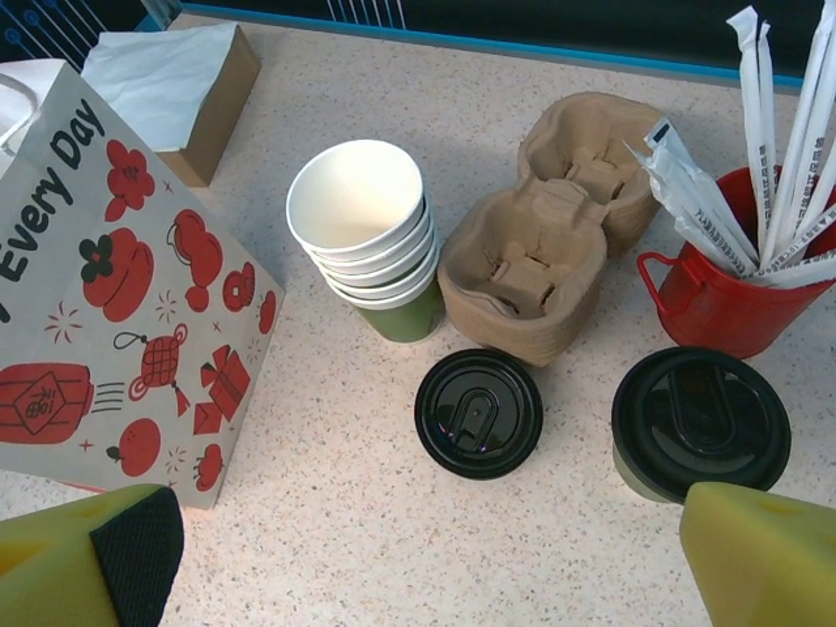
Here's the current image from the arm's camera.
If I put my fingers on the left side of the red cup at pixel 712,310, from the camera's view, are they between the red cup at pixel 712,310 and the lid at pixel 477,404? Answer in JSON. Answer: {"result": "yes"}
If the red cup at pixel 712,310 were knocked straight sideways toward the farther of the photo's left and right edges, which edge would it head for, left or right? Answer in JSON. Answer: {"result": "left"}
